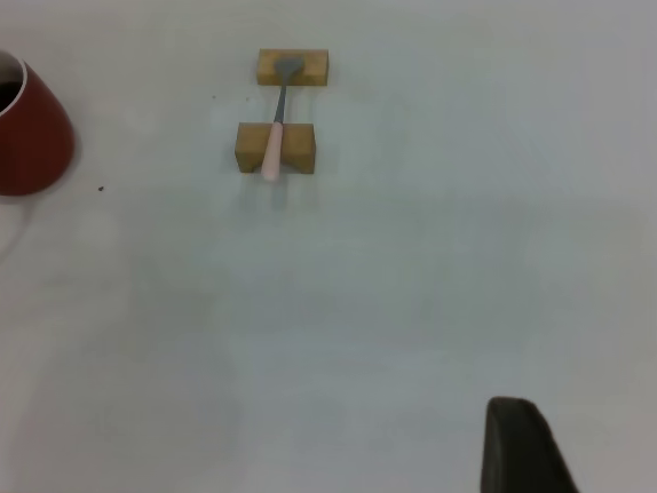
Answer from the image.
In the actual world, point column 206, row 491 is how far from point column 555, row 146? (in cm)
About 37.7cm
Does point column 21, row 273 appear closer to the camera than point column 206, row 491 in this picture? Yes or no?
No
Tell me the distance from the camera to point column 555, row 146. (in cm)
About 57.3cm
how far away is point column 461, row 111 from the camera in this shot
(in cm)
About 59.5cm
Has point column 611, row 456 got more than 80cm of space between it and the camera? Yes or no?
No
Estimate how far from the lens point column 406, row 275 is. (in cm)
About 52.0cm
